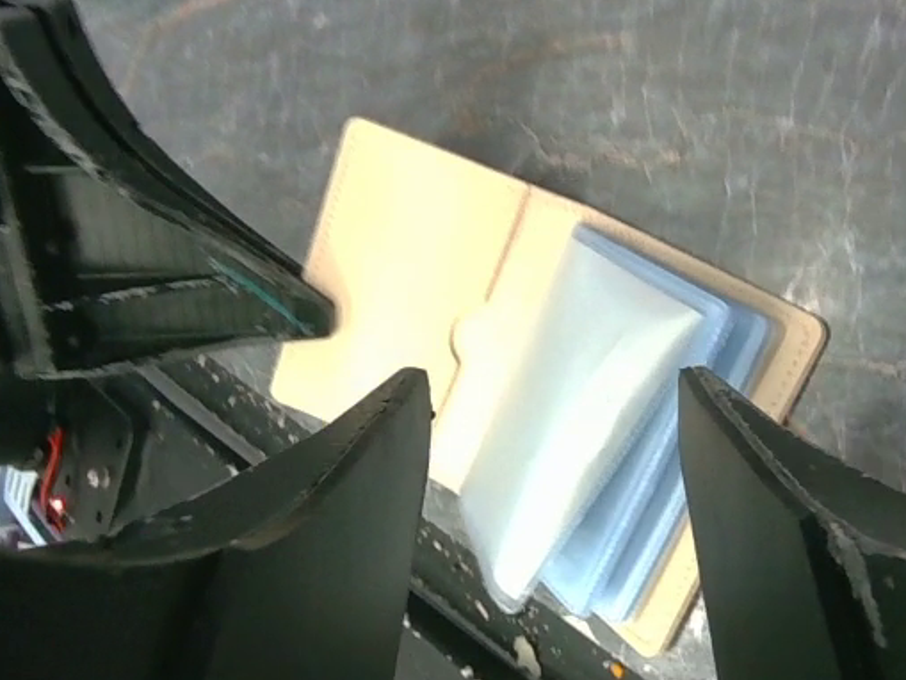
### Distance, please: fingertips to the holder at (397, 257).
Distance is 11.1 cm.

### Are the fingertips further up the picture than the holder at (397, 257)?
No.

